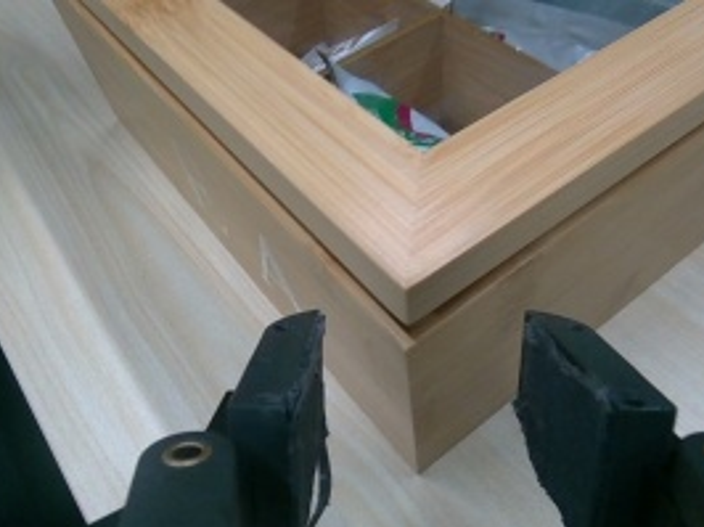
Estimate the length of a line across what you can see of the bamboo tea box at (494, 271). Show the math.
Physical size ≈ 10.5 cm
Endpoints: (494, 38), (494, 409)
Size in pixels = 409 − 38 = 371 px
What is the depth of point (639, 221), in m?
0.15
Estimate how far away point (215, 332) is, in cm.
20.6
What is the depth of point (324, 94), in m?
0.12
